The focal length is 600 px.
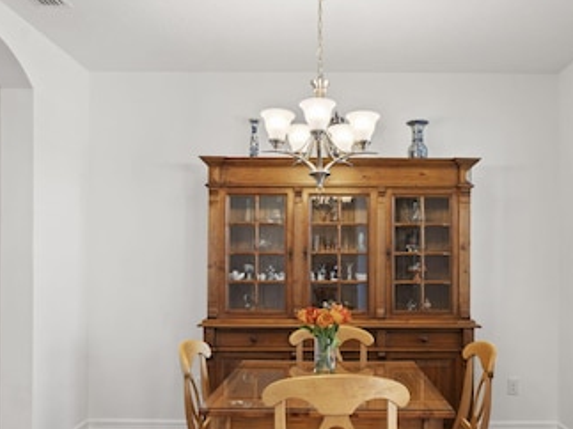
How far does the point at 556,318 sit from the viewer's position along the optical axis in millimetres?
4685

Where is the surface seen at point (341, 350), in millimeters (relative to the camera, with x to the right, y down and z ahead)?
(422, 1034, 4440)

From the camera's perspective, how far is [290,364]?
3.50 metres

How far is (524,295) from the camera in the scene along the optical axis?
15.5 feet

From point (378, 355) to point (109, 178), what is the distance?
8.53 ft

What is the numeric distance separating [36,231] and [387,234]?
247 centimetres

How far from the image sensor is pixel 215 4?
147 inches

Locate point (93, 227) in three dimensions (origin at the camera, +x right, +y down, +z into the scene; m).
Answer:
(-1.56, 0.12, 4.99)

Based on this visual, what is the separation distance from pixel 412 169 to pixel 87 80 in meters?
2.72

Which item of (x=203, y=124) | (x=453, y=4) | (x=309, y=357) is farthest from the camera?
(x=203, y=124)

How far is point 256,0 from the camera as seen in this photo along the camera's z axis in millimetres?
3658

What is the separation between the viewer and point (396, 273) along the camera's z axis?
14.8ft

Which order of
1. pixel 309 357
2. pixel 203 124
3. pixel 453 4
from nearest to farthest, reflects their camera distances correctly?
pixel 453 4 → pixel 309 357 → pixel 203 124

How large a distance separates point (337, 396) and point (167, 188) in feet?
10.6

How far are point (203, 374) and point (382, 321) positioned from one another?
1.77m

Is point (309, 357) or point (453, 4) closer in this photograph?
point (453, 4)

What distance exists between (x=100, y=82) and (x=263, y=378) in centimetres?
310

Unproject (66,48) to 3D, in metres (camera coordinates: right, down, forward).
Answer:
(-1.58, -1.18, 4.59)

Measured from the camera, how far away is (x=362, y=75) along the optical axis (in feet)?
16.2

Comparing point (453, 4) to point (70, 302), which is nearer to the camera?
point (453, 4)

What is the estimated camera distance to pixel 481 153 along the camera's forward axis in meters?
4.85

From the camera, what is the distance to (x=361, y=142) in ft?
10.2

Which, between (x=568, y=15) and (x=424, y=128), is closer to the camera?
(x=568, y=15)
